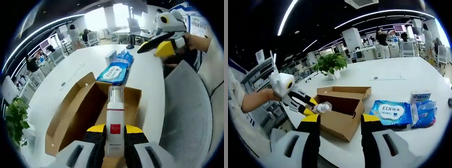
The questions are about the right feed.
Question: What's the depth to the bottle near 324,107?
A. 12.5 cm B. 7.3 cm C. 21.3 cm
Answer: C.

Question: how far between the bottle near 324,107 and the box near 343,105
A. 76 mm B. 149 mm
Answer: B.

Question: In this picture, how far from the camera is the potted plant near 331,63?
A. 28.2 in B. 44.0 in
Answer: A.

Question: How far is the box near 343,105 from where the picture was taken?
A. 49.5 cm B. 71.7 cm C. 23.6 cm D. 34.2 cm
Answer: D.

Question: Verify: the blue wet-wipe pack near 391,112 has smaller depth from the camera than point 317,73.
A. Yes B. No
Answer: A.

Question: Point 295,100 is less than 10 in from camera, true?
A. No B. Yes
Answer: A.

